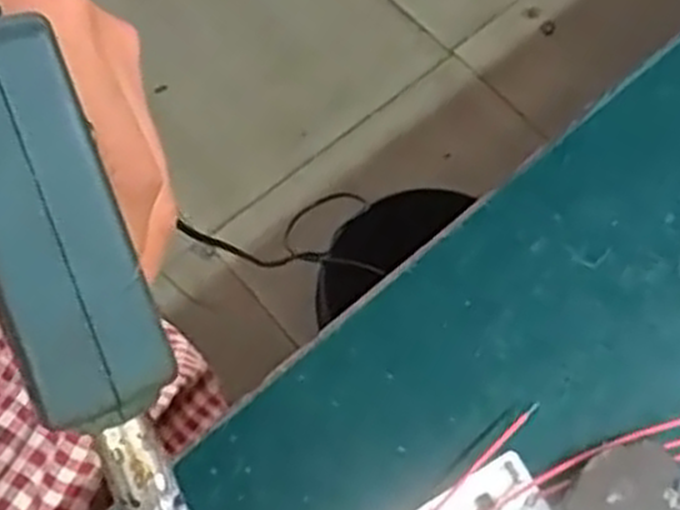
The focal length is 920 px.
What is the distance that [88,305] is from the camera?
0.599 feet

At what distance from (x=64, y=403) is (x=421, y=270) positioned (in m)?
0.142

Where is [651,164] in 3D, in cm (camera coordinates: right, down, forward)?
(10.7, -3.1, 30.6)

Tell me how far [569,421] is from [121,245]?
0.151 m

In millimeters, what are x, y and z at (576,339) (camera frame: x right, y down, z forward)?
(74, 26, 285)

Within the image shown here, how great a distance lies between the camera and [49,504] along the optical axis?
0.351 meters

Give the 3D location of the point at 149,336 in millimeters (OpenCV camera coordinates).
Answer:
(-37, 16, 187)

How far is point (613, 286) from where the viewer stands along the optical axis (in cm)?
29.2

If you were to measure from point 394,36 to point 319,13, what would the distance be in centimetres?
13.3

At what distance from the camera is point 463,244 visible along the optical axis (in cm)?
29.9

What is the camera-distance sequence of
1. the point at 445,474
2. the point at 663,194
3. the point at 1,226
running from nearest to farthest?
the point at 1,226 → the point at 445,474 → the point at 663,194

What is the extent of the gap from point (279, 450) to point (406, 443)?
1.48 inches

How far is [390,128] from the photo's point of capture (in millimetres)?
1158

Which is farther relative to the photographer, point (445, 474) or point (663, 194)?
point (663, 194)

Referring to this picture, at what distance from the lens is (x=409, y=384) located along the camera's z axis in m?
0.284

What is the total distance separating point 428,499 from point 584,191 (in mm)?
111

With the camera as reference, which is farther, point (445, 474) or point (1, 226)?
point (445, 474)

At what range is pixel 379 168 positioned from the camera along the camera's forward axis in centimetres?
112.3

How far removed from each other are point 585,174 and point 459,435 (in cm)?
9.7

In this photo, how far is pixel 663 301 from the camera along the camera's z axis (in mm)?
289

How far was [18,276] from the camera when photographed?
0.586ft

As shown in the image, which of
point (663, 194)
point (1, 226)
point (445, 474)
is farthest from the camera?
point (663, 194)
